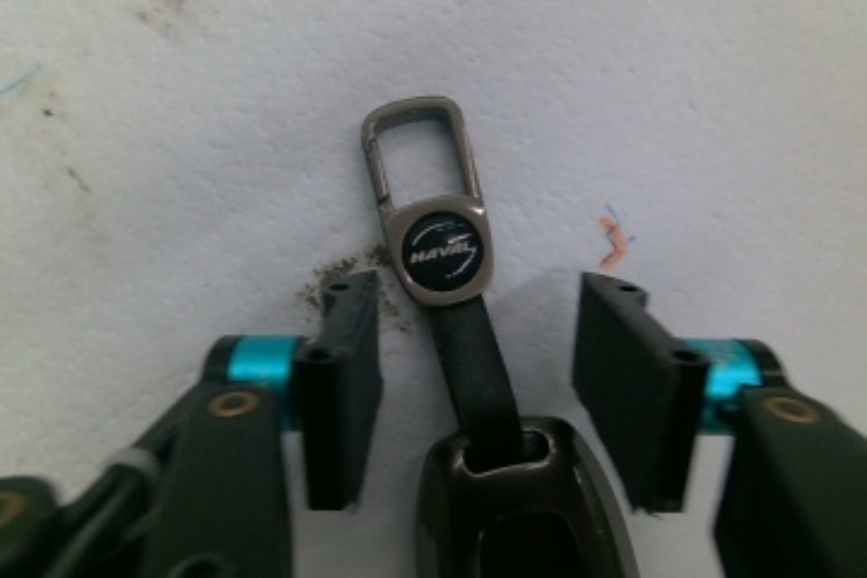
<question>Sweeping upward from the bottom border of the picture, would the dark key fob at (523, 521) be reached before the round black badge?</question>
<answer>yes</answer>
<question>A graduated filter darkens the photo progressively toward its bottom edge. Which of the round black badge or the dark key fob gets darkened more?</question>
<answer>the dark key fob</answer>
